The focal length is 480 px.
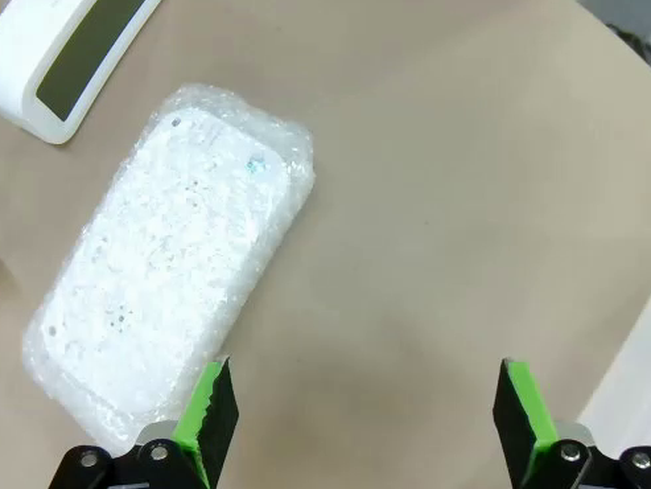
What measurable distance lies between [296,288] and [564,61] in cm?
22.4

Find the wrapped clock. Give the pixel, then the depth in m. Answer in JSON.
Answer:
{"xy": [174, 257], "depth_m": 0.234}

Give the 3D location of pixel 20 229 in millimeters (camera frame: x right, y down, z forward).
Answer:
(-195, -9, 266)

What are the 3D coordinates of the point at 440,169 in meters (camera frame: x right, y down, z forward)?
(0.064, -0.042, 0.262)

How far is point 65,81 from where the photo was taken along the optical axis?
23.3cm

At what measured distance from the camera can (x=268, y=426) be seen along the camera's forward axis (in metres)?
0.242

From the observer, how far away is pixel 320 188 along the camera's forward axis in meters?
0.262

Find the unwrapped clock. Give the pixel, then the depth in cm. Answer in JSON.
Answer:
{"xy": [77, 19], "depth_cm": 21.3}

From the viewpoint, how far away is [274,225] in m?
0.239

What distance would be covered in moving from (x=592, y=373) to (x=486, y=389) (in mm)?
66

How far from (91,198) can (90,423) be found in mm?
131

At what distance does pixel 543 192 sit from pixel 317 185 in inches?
5.13

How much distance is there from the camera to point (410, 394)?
9.52 inches

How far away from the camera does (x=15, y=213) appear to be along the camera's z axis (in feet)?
0.880

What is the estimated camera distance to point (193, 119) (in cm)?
23.8

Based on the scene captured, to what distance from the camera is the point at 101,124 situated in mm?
275
